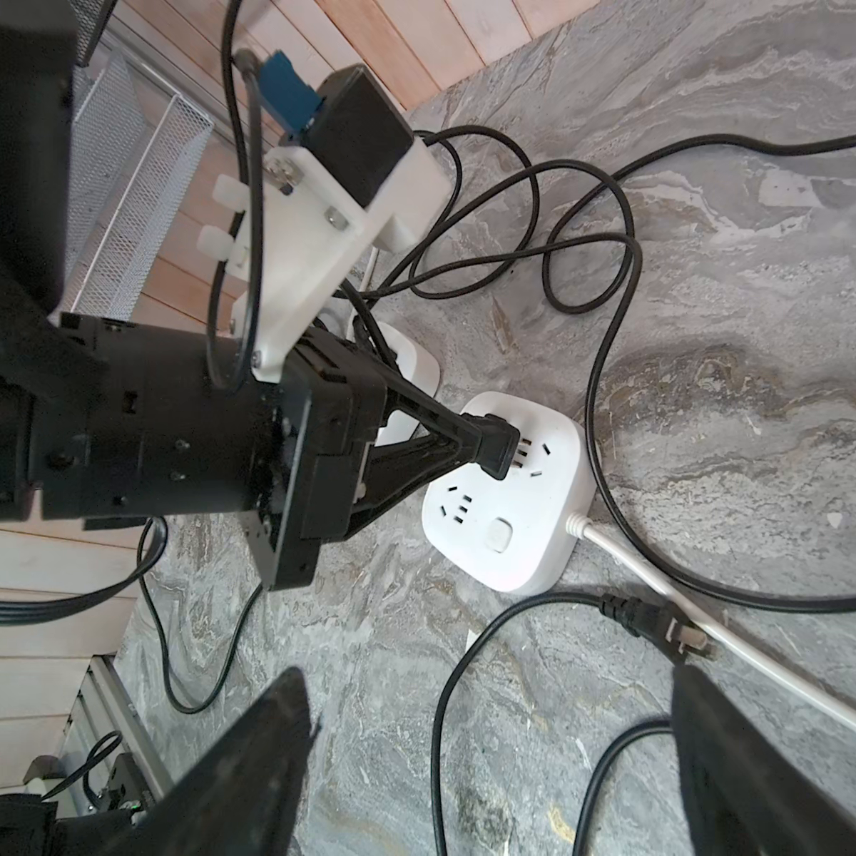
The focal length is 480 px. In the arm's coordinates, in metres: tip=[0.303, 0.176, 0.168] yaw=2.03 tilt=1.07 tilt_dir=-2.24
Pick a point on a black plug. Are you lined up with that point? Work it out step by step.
Black plug: pixel (656, 622)
Spot straight below the gripper: (720, 685)
Error right in the image ≈ -0.015 m
Error up in the image ≈ 0.023 m
Image right, in the arm's axes = (cos(yaw), sin(yaw)) = (cos(2.03), sin(2.03)) = (-0.443, 0.896)
Image up, in the arm's axes = (-sin(yaw), cos(yaw)) = (-0.896, -0.443)
Move = error right * image right + error up * image up = -0.015 * (-0.443, 0.896) + 0.023 * (-0.896, -0.443) = (-0.014, -0.024) m
Goal = tip + move = (0.303, 0.176) + (-0.014, -0.024) = (0.289, 0.152) m
Distance to move = sqrt((-0.014)^2 + (-0.024)^2) = 0.028 m
Lined up (within 0.02 m)? 0.028 >= 0.02, so no
